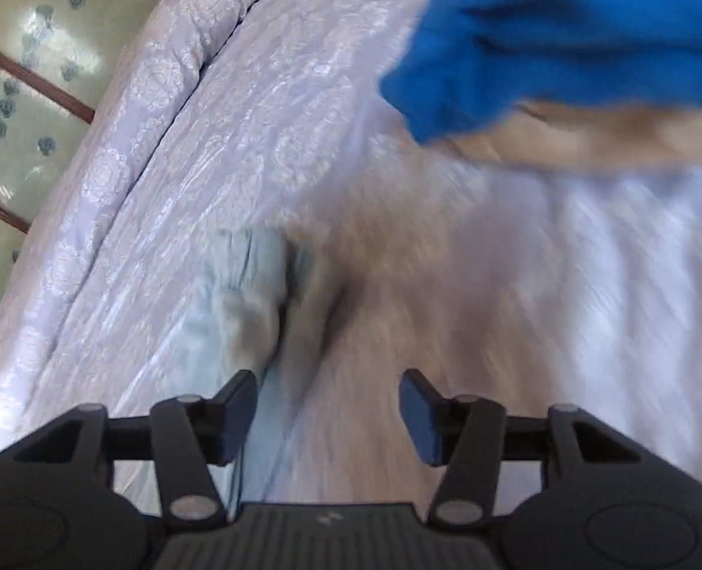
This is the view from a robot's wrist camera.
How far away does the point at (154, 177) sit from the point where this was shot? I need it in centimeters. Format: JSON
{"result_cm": 63.9}
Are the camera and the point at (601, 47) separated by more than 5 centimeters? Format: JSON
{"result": true}
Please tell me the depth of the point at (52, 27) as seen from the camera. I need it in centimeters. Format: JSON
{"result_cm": 143.5}
